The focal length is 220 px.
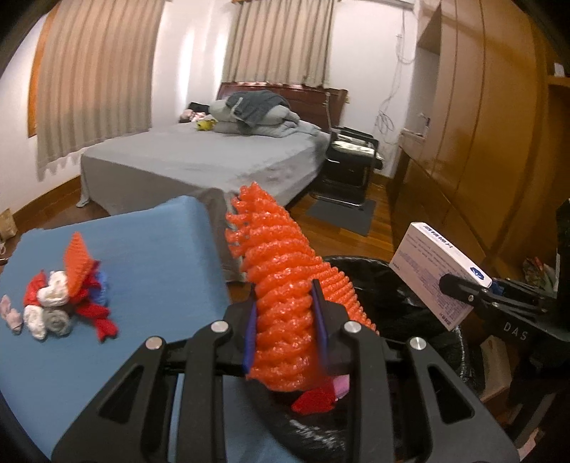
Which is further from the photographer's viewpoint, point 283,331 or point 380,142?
point 380,142

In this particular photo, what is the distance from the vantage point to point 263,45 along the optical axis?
2.071m

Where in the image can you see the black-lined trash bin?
(403,285)

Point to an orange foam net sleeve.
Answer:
(285, 285)

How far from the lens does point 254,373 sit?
0.082 m

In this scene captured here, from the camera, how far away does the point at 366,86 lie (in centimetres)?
202.5

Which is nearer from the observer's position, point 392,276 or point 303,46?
point 392,276

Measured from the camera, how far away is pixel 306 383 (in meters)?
0.080

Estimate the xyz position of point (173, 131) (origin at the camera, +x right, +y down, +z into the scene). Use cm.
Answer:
(-106.9, -95.9, 171.0)

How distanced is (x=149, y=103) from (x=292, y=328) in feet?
10.180

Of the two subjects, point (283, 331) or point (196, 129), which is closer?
point (283, 331)

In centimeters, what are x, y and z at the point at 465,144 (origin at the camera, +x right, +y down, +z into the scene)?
(67.6, -33.6, 57.1)

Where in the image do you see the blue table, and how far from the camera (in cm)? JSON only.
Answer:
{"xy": [143, 267], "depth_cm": 30.8}

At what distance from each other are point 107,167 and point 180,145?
55.5 cm

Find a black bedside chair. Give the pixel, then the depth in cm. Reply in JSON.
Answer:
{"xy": [353, 157], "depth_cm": 161.3}

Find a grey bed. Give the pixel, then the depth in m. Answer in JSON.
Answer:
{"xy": [200, 160], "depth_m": 0.934}

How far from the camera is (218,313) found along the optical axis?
275mm

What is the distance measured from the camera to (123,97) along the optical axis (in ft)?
5.321

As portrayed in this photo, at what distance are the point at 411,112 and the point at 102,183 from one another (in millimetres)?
3080

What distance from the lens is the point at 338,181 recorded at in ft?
7.341

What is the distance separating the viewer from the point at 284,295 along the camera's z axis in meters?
0.093

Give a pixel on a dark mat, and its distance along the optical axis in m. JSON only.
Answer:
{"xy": [342, 212], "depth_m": 1.743}

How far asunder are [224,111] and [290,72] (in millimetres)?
1181
